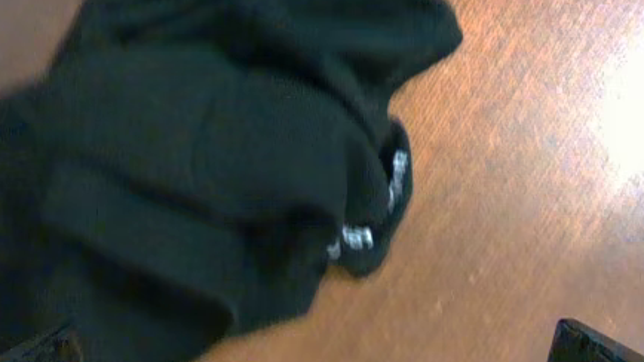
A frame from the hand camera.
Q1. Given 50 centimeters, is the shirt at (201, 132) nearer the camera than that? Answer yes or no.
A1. yes

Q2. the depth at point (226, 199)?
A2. approx. 23.0 centimeters

